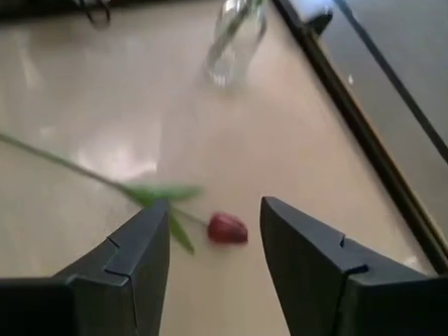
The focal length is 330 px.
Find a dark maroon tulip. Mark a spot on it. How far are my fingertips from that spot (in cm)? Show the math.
Where the fingertips would meet: pixel (223, 210), depth ≈ 10.9 cm
Dark maroon tulip: pixel (227, 228), depth ≈ 36.6 cm
Forward = object depth - fingertip depth = 36.6 - 10.9 = 25.7 cm
Right of the fingertips ≈ 3.0 cm
Down from the fingertips ≈ 6.4 cm
Total distance = √(forward² + right² + down²) = √(25.7² + 3.0² + 6.4²) = 26.7 cm
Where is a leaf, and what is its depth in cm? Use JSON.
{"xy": [178, 231], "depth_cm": 37.5}
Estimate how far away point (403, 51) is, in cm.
194.1
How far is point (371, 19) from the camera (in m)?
2.010
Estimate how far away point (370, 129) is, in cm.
48.2
